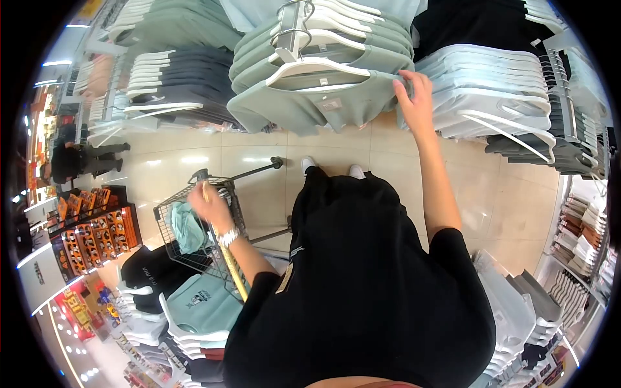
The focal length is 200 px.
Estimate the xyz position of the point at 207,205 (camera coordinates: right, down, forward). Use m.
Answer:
(-0.261, 0.008, 0.421)

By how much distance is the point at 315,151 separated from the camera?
1398 millimetres

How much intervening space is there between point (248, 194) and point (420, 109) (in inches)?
59.94

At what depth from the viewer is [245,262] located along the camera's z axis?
0.433 meters

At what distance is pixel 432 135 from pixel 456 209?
157 mm

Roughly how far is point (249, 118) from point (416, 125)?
447 millimetres

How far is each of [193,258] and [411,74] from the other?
1.329 meters

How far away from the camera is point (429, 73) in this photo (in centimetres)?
36.8

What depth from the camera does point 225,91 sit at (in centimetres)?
49.0

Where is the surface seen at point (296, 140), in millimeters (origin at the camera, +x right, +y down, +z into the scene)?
(-158, -449, 1395)

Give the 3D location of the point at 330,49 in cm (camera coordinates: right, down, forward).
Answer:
(2.8, -33.5, 34.2)

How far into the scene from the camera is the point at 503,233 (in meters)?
1.329

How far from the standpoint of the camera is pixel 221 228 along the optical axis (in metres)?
0.441

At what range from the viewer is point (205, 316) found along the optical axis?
29.29 inches

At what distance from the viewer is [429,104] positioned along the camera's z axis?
1.000 feet

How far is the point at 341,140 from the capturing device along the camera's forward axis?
1.347m

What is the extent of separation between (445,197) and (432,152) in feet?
0.301

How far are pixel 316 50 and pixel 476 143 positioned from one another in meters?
1.393
